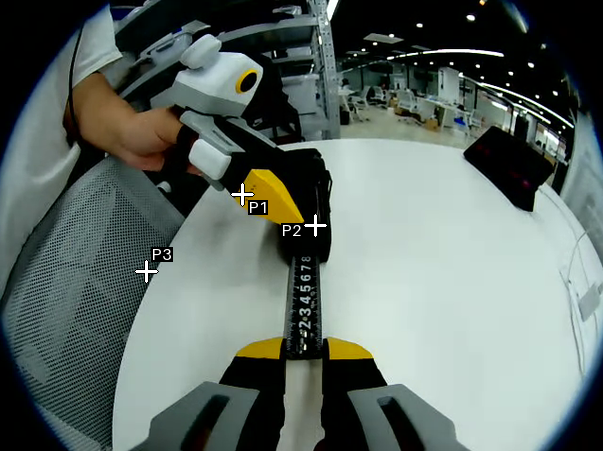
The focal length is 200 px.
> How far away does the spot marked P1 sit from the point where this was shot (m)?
Around 0.140 m.
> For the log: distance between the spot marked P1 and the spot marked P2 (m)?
Roughly 0.067 m.
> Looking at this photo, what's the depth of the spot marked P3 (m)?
0.214 m, roughly.
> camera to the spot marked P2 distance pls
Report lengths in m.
About 0.172 m from the camera.
